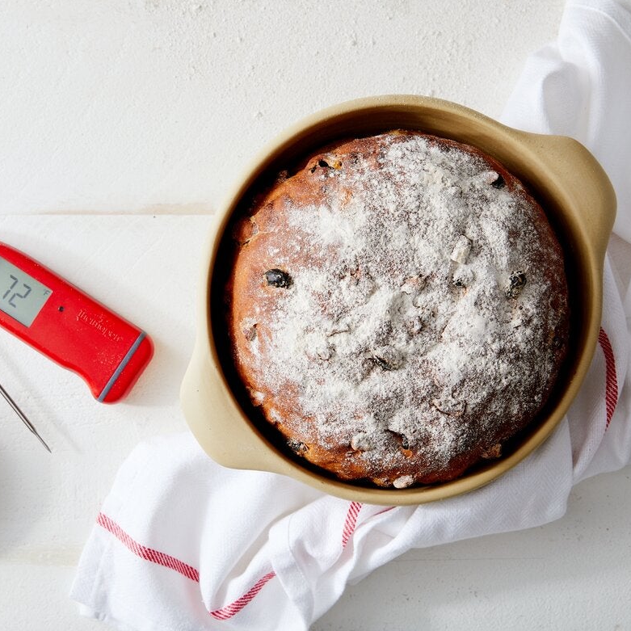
(1) In this image, is the round bread loaf at (397, 309) narrower than 9 inches?
(A) No (B) Yes
Solution: (B)
(2) width of the ceramic baking dish at (373, 115)?
(A) 5.0 inches (B) 9.0 inches
Solution: (B)
(3) Could you estimate how far the thermometer probe at (27, 309) is from the camera?
(A) 212.4 inches (B) 50.8 inches (C) 103.9 inches (D) 24.9 inches
Solution: (D)
